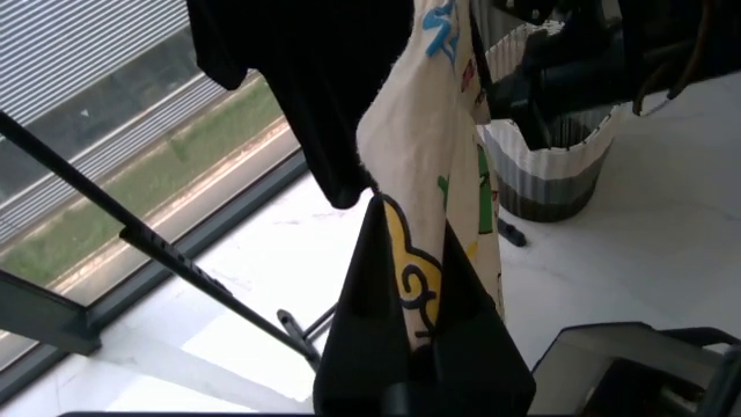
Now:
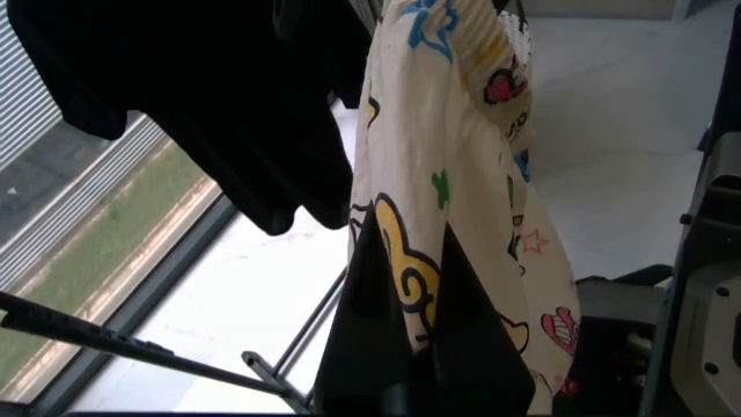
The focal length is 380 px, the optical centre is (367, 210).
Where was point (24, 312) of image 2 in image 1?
[138, 230]
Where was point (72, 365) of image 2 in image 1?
[119, 283]
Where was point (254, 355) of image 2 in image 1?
[288, 314]
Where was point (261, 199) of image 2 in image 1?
[334, 173]
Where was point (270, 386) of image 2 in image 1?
[299, 346]
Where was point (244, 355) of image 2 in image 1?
[280, 312]
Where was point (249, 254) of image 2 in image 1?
[301, 221]
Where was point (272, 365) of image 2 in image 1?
[303, 329]
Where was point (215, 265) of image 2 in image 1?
[262, 224]
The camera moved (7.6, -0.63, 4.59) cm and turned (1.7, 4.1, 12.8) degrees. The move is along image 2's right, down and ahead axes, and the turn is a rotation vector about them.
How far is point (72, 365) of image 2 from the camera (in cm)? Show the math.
In image 1: (119, 283)
Lens distortion: small
Corrected for the turn = (119, 283) rotated by (-1.7, -4.1, -12.8) degrees = (102, 358)
Shift in x = 102 - 72 = 30 px
Pixels from centre = 102 - 367 = -265 px
Depth = (focal length · move right - pixels from centre · move ahead) / shift = (380 · 7.6 - (-265) · 4.59) / 30 = (2888 - (-1216.35)) / 30 = 4104.35 / 30 = 136.8 cm
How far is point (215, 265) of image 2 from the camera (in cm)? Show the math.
In image 1: (262, 224)
Lens distortion: small
Corrected for the turn = (262, 224) rotated by (-1.7, -4.1, -12.8) degrees = (239, 262)
Shift in x = 239 - 215 = 24 px
Pixels from centre = 239 - 367 = -128 px
Depth = (focal length · move right - pixels from centre · move ahead) / shift = (380 · 7.6 - (-128) · 4.59) / 24 = (2888 - (-587.52)) / 24 = 3475.52 / 24 = 144.8 cm
